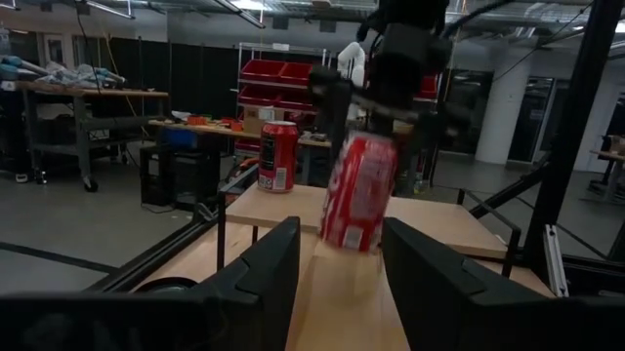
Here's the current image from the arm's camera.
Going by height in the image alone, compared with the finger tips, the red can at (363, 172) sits higher.
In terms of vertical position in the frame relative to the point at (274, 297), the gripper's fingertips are further up.
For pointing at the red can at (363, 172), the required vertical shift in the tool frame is down.
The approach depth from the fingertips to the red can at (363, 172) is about 197 mm.
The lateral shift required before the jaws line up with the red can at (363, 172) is 37 mm right.
